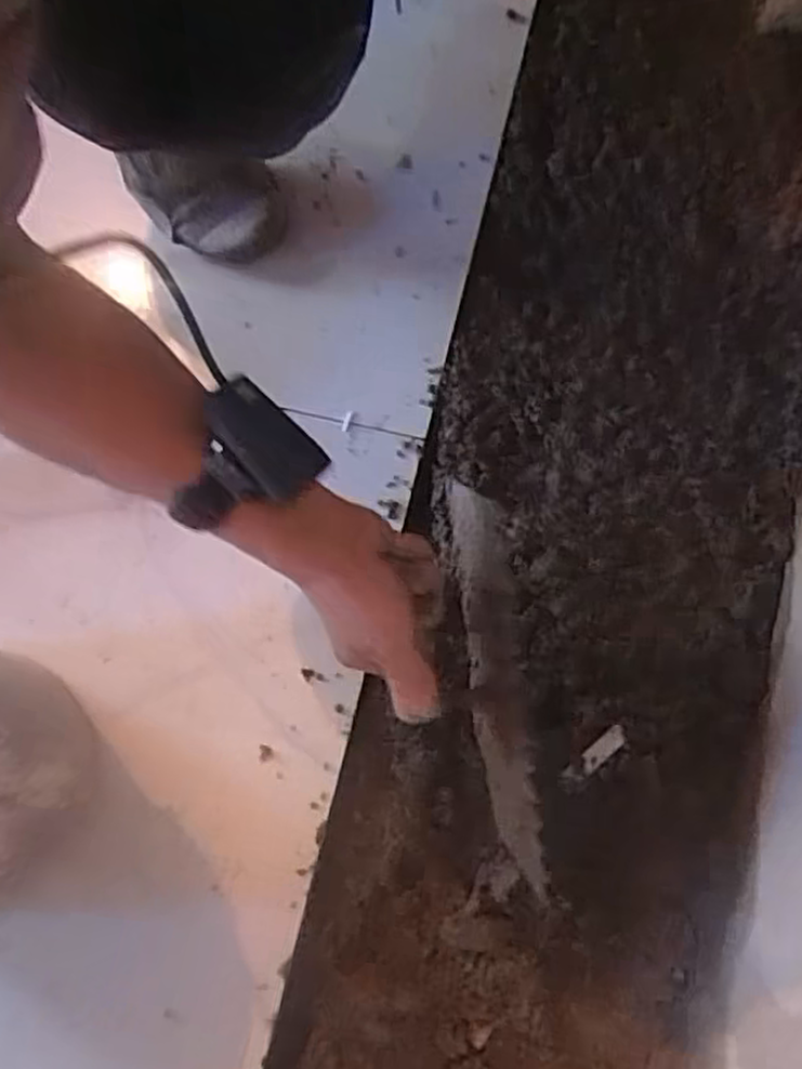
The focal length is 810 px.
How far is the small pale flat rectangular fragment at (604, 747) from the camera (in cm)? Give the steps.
Endpoints: (581, 769), (624, 729)
Physical size ≈ 4.6 cm
Size in the image = √((624 - 581)² + (769 - 729)²) = 59 px
Depth = focal length · physical size / size in the image = 810 · 4.6 / 59 = 63.2 cm
